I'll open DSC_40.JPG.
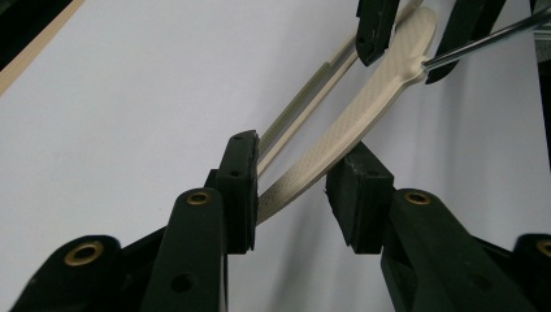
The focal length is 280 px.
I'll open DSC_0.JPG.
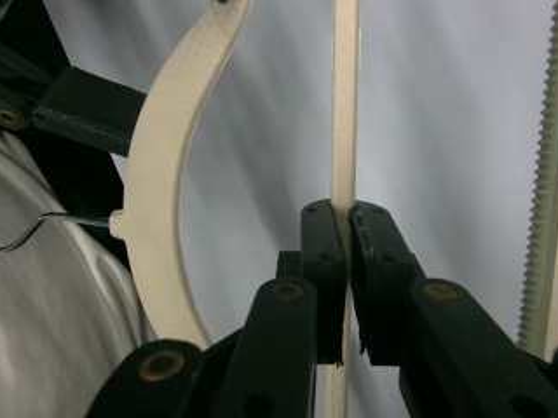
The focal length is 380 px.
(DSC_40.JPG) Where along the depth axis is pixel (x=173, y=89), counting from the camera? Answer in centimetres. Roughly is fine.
26
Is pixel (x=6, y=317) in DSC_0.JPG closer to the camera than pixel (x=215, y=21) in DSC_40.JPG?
yes
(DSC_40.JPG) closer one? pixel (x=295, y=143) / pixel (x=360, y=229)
pixel (x=360, y=229)
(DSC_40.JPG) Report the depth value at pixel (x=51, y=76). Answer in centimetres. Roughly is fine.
31
